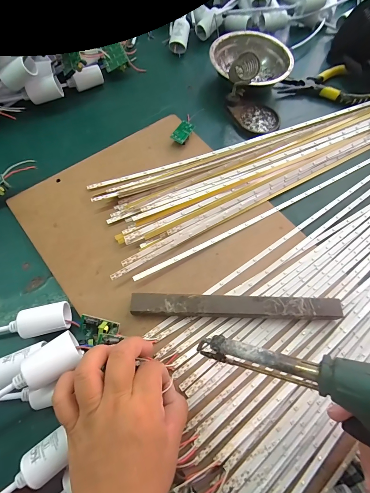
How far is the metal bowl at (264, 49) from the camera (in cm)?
42.8
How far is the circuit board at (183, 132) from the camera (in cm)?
38.2
